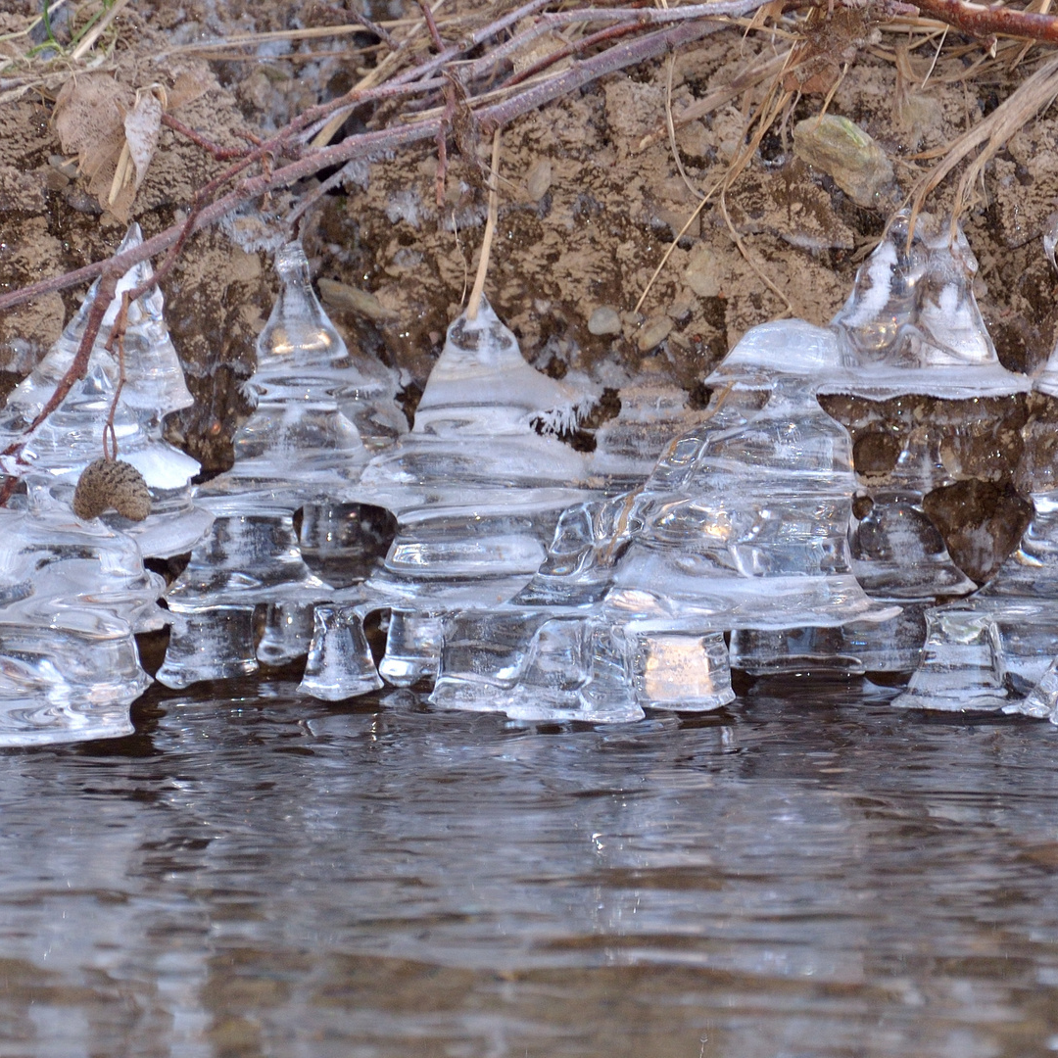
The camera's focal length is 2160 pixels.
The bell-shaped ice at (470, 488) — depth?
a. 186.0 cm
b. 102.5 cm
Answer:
b
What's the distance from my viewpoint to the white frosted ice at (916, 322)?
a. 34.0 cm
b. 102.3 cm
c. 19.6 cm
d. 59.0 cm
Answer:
b
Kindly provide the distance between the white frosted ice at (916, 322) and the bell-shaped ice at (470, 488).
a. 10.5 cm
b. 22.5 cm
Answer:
b
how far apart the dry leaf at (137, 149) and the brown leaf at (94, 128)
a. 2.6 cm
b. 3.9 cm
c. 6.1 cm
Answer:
a
